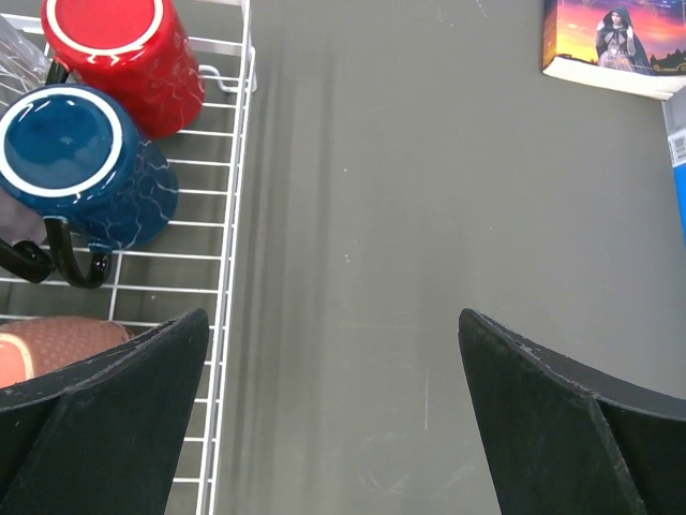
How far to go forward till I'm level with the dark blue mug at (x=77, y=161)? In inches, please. 4.8
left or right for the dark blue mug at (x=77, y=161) left
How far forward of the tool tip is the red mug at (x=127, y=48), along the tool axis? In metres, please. 0.190
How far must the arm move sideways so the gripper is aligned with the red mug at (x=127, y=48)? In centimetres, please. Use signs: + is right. -13.1
